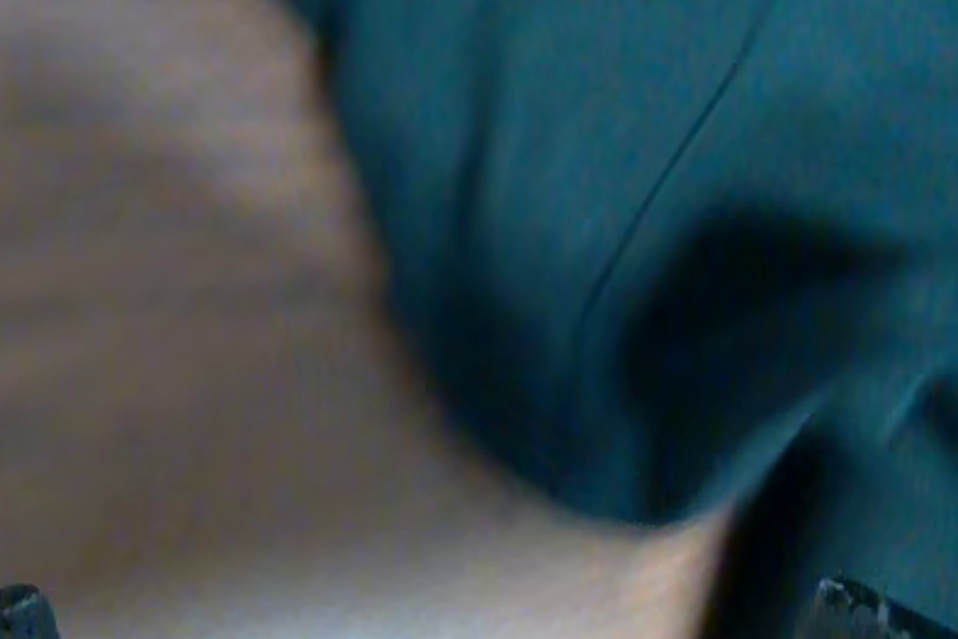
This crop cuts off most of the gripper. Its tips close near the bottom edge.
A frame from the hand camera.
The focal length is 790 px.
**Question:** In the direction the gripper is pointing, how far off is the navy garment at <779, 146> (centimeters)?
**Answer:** Approx. 13.3 centimeters.

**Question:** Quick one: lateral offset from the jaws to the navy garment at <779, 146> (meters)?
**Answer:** Something like 0.089 meters right.

